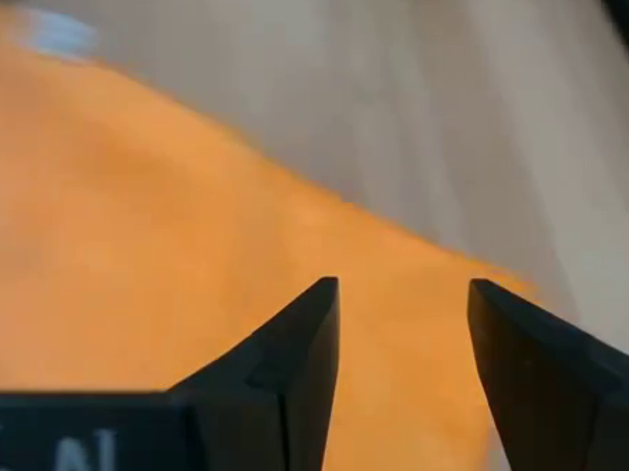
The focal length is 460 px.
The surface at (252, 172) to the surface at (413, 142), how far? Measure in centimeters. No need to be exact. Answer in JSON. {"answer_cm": 9}
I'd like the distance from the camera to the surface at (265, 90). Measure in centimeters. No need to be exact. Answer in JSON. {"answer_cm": 28}
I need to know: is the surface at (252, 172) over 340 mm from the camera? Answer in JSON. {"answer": false}
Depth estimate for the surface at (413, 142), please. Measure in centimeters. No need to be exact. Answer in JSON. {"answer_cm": 27}
